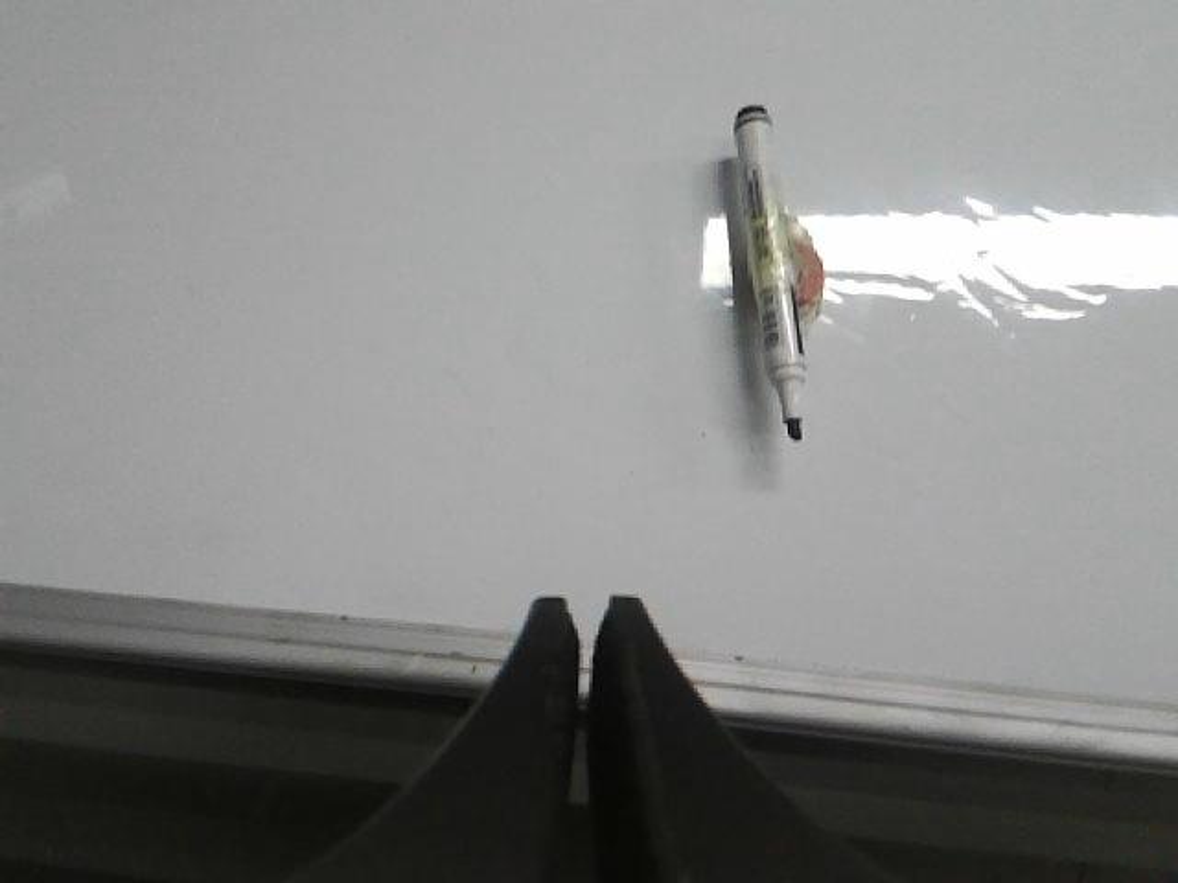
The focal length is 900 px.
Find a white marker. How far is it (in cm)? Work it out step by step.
Position in the image: (770, 256)
Edge pixels: (752, 276), (795, 268)
Size in the image = √((795 − 752)² + (276 − 268)²) = 44 px
Real size ≈ 1.6 cm
Distance = focal length × real size ÷ size in the image = 900 × 1.6 ÷ 44 = 32.7 cm
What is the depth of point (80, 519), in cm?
33.2
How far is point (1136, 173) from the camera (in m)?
0.378
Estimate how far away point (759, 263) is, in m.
0.343
